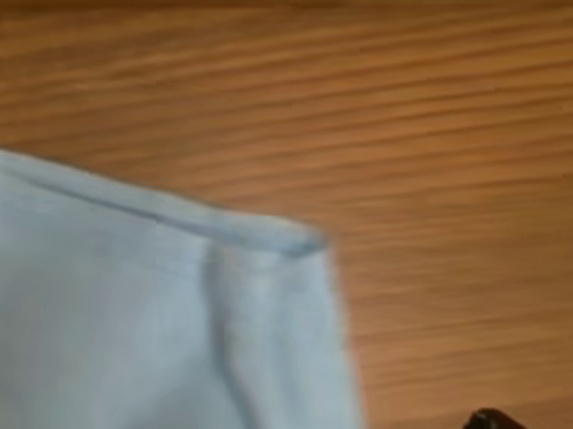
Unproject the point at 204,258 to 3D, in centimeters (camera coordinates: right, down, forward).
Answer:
(-3.0, 1.6, 24.5)

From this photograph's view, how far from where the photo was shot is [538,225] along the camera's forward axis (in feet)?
0.939

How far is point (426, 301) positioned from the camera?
0.267 m

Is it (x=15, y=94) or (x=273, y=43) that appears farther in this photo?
(x=273, y=43)

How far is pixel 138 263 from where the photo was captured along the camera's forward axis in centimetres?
24.1

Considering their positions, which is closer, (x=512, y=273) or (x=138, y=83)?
(x=138, y=83)

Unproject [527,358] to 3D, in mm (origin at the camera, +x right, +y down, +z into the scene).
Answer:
(91, 55, 273)

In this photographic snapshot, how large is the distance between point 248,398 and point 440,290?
85 millimetres

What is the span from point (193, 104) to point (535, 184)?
0.143 metres

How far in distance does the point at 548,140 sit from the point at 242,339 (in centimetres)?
15.5

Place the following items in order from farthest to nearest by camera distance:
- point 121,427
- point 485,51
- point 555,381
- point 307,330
1. point 485,51
2. point 555,381
3. point 307,330
4. point 121,427

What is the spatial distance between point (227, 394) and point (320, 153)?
0.318 ft

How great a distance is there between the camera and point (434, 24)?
29.5 centimetres

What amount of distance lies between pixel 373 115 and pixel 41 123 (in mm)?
129

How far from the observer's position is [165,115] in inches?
10.14

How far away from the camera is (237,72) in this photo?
0.268m

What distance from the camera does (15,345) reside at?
0.742 ft

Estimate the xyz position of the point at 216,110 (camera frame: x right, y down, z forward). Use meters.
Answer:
(-0.027, -0.040, 0.263)

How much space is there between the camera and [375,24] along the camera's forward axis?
28.8cm

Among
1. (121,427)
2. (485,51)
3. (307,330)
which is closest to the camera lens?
(121,427)

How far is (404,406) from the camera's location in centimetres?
25.7

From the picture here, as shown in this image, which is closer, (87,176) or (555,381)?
(87,176)

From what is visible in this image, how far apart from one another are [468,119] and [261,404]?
142 millimetres
